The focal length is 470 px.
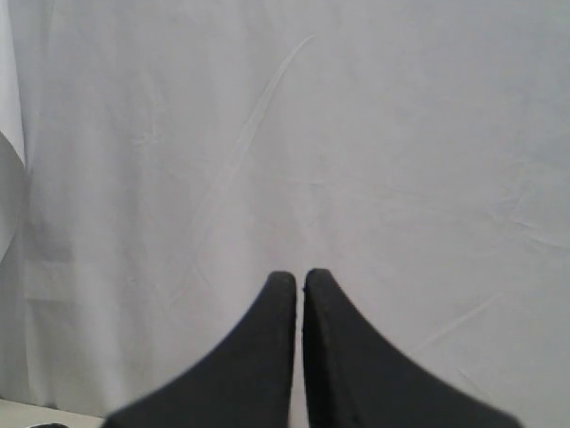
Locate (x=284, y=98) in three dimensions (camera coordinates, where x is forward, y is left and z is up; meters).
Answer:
(0.716, 0.001, 0.180)

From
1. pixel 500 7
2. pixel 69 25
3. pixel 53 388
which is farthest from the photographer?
pixel 53 388

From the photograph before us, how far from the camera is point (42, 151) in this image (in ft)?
2.805

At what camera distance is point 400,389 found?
0.215ft

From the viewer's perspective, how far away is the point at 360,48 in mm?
673

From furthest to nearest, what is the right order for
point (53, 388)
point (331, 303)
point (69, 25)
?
point (53, 388) > point (69, 25) > point (331, 303)

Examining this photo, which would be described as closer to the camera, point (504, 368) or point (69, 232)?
point (504, 368)

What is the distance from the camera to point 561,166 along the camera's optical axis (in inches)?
24.81

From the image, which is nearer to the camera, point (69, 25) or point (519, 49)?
point (519, 49)

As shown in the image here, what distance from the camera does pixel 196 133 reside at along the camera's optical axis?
0.766m

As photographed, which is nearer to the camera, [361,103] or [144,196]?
[361,103]

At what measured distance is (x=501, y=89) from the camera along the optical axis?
0.633 meters

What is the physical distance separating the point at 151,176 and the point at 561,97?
0.632 meters

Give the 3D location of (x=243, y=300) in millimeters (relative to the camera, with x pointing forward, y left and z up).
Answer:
(807, 71, -148)

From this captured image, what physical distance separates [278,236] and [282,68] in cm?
26.6

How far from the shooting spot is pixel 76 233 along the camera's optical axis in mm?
873

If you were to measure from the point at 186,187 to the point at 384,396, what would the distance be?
754 millimetres

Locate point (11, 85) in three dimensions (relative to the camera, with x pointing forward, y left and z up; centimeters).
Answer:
(79.2, 46.3, 21.8)

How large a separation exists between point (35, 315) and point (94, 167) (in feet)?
1.106

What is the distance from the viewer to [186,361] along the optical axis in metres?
0.858

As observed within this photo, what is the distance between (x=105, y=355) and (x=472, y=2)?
86.0cm

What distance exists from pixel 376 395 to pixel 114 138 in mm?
823

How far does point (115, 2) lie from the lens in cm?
76.5
